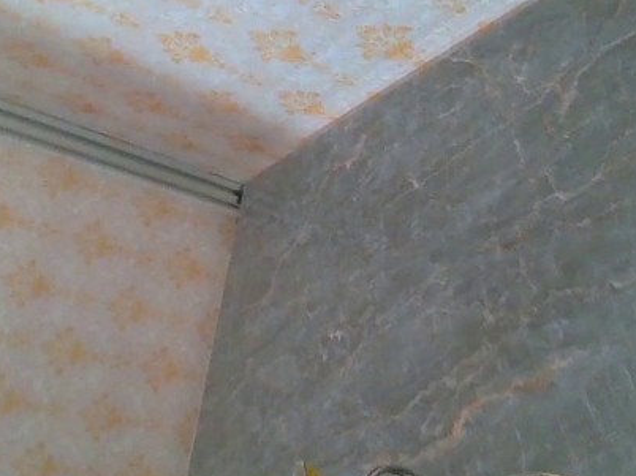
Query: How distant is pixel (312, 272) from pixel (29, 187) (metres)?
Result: 0.411
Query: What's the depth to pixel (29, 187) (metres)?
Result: 0.770
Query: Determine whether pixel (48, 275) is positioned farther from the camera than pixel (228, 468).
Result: yes
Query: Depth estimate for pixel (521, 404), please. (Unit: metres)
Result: 0.325
